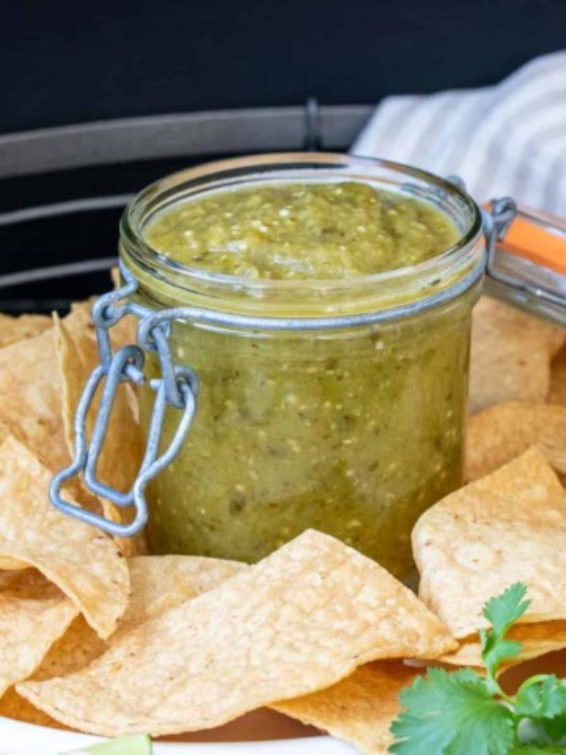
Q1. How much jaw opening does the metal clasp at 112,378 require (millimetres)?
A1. 26

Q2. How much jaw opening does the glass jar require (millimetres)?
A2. 96

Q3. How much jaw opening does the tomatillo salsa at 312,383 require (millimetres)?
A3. 86

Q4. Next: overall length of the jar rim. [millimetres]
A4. 96

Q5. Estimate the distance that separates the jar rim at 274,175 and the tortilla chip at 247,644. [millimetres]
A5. 149

